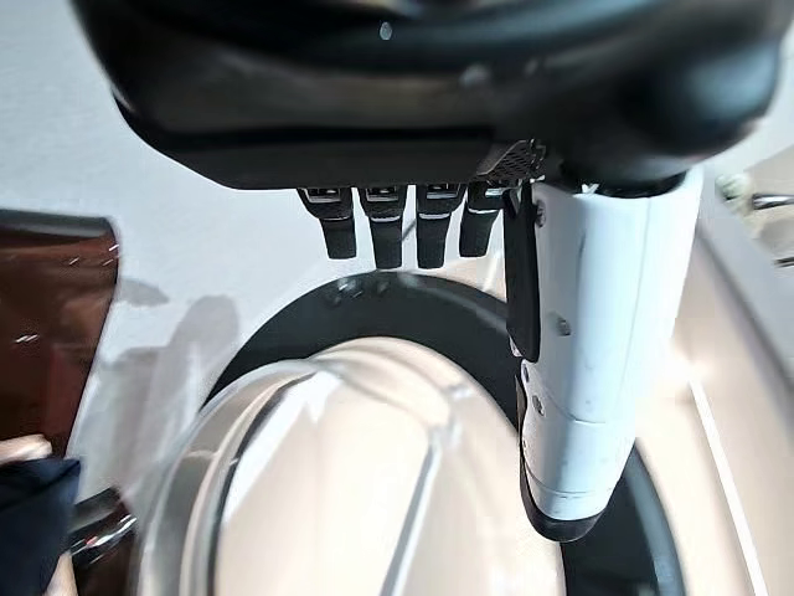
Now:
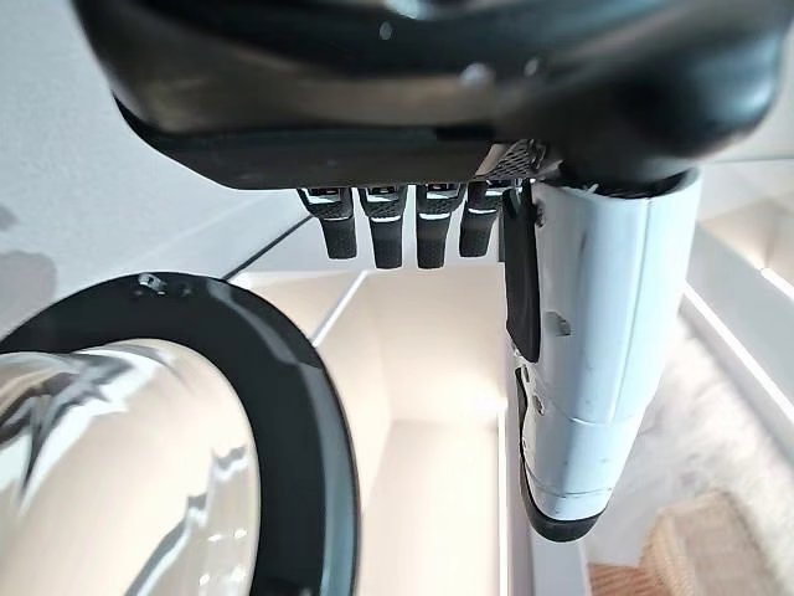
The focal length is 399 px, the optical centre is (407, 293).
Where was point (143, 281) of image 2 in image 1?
[341, 285]
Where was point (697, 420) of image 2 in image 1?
out of view
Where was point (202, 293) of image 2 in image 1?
[397, 286]
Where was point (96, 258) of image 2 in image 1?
[263, 292]
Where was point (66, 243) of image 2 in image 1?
[240, 283]
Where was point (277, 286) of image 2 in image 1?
hidden
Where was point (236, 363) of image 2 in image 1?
[457, 345]
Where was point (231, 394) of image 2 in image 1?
[463, 376]
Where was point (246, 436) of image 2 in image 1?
[496, 417]
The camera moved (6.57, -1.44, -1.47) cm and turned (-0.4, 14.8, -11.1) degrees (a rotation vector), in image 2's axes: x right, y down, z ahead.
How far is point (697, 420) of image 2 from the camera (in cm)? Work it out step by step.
In image 1: out of view, so can't triangulate
Depth ≈ 75.4 cm
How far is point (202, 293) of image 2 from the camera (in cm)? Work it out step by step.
In image 1: (397, 286)
Lens distortion: small
Without the rotation = (397, 286) rotated by (0.4, -14.8, 11.1) degrees = (293, 271)
Shift in x = 293 − 202 = 91 px
Pixels from centre = 293 − 407 = -114 px
Depth = (focal length × move right − pixels from centre × move ahead) / shift = (399 × 6.57 − (-114) × (-1.47)) / 91 = (2621.43 − 167.58) / 91 = 2453.85 / 91 = 27.0 cm
